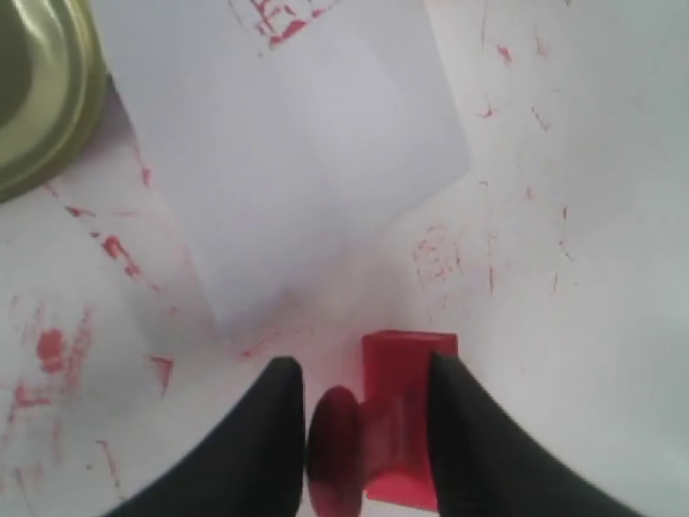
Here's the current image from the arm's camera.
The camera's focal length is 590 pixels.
From the lens, the table at (623,220) is about 26.0 centimeters away.
The range from the camera to the spot at (244,209) is 13.9 centimeters.
In camera coordinates, the white paper at (287,160) has a depth of 14.7 centimeters.
In this photo, of the spot at (515,180) and the spot at (373,106), the more distant one is the spot at (515,180).
In this image, the depth of the spot at (186,185) is roughly 13.0 centimeters.
Relative to the camera, the spot at (440,170) sits at a depth of 18.3 centimeters.
Going straight from the white paper at (287,160) to the table at (623,220) covers 17.8 centimeters.
